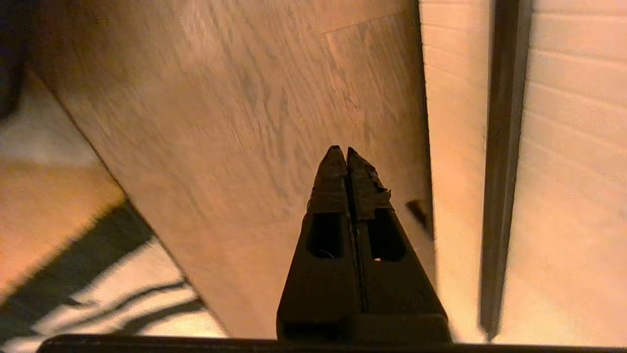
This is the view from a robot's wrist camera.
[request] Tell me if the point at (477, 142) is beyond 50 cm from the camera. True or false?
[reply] False
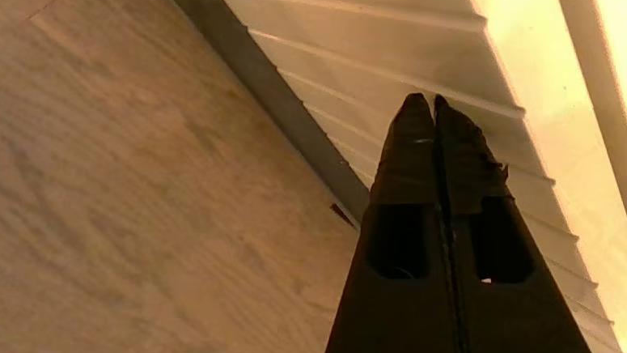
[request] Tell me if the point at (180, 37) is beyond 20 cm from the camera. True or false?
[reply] True
